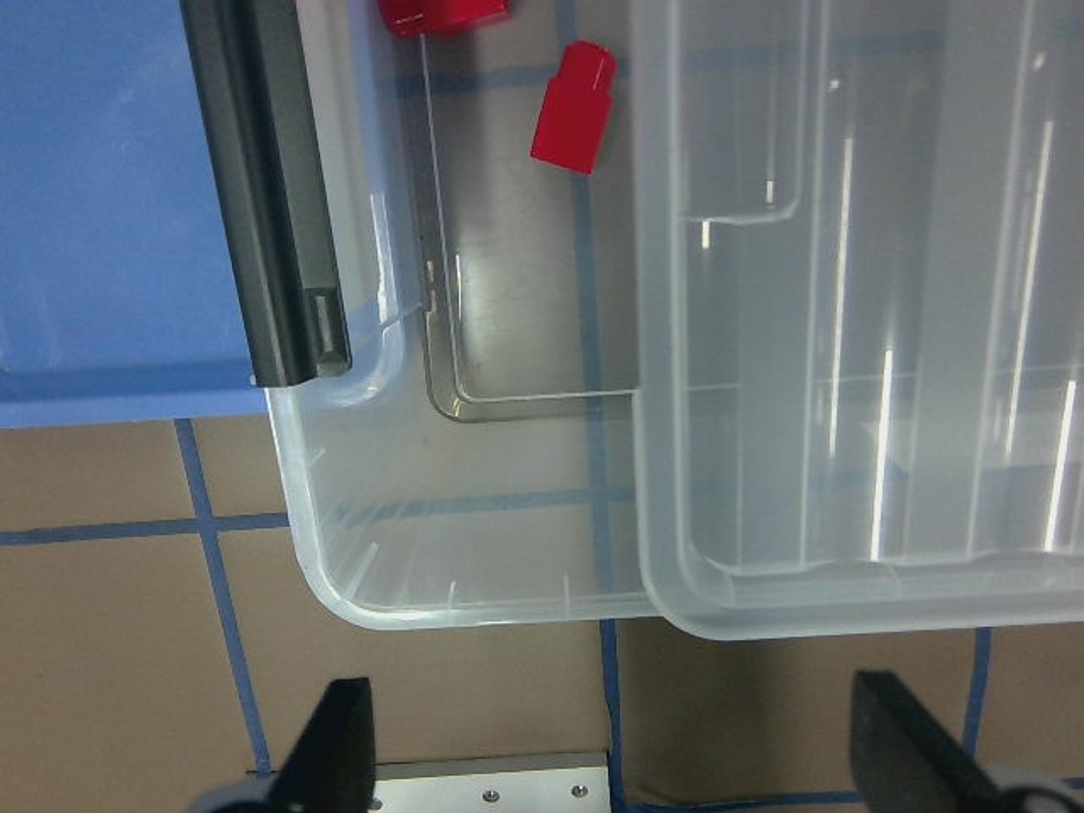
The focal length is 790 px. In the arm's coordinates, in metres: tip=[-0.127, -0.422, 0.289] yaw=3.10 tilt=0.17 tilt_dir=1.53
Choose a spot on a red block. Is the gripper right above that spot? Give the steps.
Red block: pixel (578, 102)
Spot straight below the gripper: (570, 366)
Gap right in the image ≈ 0.005 m
Gap up in the image ≈ 0.135 m
Image right, in the arm's axes = (cos(yaw), sin(yaw)) = (cos(3.10), sin(3.10)) = (-0.999, 0.042)
Image up, in the arm's axes = (-sin(yaw), cos(yaw)) = (-0.042, -0.999)
Move = gap right × image right + gap up × image up = 0.005 × (-0.999, 0.042) + 0.135 × (-0.042, -0.999) = (-0.011, -0.135) m
Goal = tip + move = (-0.127, -0.422) + (-0.011, -0.135) = (-0.138, -0.557) m
Distance to move = √((-0.011)² + (-0.135)²) = 0.135 m
Lined up (within 0.02 m)? 0.135 ≥ 0.02, so no
